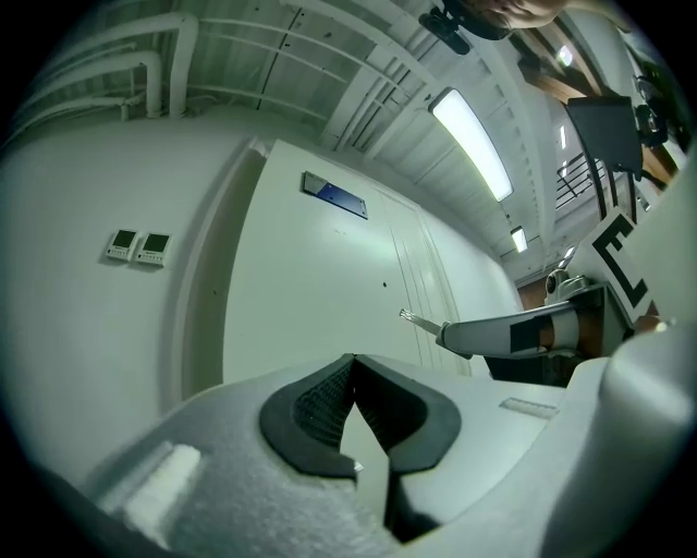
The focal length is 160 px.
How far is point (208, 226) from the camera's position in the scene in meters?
0.341

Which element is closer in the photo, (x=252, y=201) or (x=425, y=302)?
(x=252, y=201)

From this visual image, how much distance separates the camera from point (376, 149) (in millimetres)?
825

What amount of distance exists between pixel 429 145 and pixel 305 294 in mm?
1433

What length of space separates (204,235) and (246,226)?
0.429 ft

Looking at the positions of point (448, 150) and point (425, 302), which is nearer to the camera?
point (425, 302)

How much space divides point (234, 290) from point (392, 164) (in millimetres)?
1418

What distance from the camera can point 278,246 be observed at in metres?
0.360

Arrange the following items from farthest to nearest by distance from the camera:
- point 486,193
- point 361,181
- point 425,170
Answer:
point 486,193, point 425,170, point 361,181

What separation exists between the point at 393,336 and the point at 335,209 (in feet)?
1.460

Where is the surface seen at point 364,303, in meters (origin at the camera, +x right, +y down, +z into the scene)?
(0.041, 0.076, 0.447)

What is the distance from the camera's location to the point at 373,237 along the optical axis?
1.945ft

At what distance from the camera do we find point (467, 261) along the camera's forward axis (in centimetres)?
125.8

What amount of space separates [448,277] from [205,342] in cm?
109.3

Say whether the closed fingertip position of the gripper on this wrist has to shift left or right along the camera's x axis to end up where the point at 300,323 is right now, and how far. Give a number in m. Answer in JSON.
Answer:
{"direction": "left", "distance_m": 0.111}

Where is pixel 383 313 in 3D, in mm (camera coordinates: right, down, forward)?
(102, 111, 477)

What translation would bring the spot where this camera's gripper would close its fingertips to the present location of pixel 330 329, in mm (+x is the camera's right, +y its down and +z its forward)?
(-51, 68, 250)

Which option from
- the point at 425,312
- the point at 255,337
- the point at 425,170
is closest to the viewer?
the point at 255,337

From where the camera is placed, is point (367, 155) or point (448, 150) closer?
point (367, 155)

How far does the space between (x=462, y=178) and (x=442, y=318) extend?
1450 mm

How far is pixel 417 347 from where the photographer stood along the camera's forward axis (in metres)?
0.510

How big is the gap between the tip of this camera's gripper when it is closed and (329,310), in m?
0.275

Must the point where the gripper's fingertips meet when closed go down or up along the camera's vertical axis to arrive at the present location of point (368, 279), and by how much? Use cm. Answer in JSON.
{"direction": "up", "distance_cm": 4.3}

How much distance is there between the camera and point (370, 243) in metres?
0.567

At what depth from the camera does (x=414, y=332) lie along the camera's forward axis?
0.525m

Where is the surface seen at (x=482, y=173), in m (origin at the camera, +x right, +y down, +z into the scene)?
(0.973, -0.748, 0.884)

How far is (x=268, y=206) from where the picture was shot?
382mm
